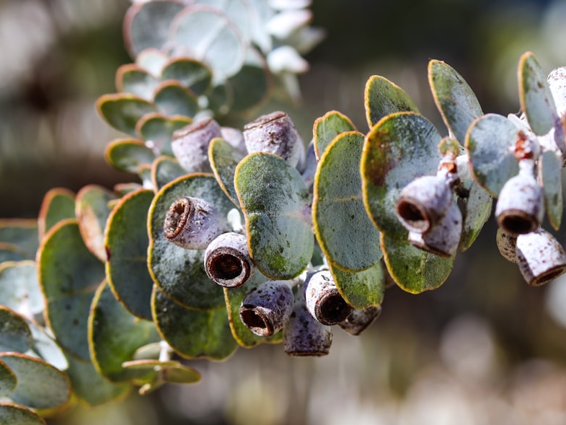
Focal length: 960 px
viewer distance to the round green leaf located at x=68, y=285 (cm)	17.0
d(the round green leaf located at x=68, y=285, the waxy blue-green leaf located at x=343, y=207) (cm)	5.7
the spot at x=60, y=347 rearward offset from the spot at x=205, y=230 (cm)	2.5
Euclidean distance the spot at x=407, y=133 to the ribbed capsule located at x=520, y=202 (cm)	1.9
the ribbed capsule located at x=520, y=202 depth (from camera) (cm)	12.4
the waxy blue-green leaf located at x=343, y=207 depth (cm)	13.8
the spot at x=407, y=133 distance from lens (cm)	13.4
